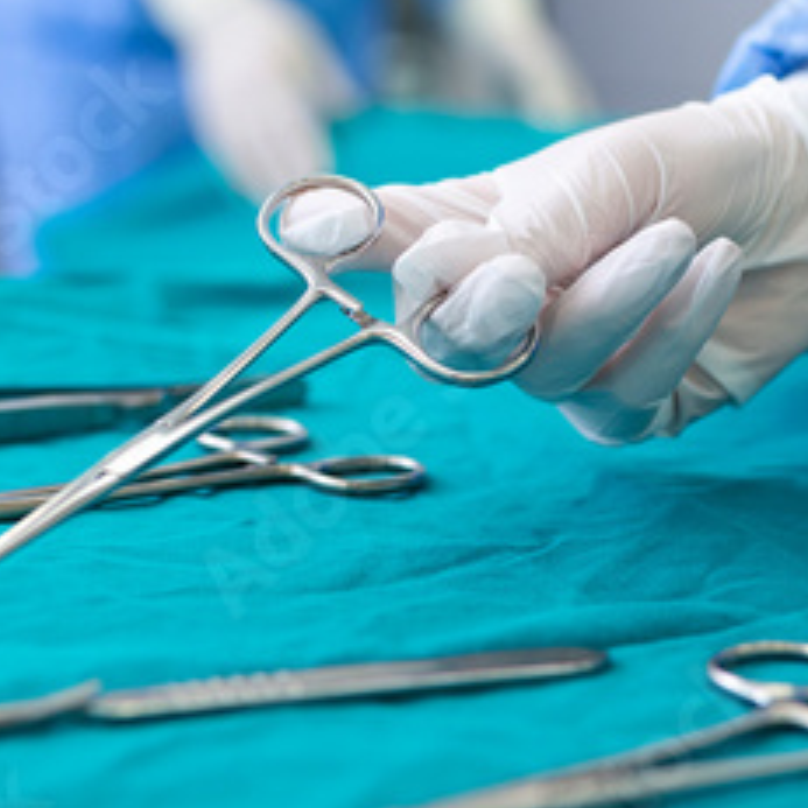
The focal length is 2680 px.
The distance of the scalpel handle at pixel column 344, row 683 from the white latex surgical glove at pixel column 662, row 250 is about 143 millimeters.
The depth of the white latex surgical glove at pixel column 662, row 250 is 624 millimeters.
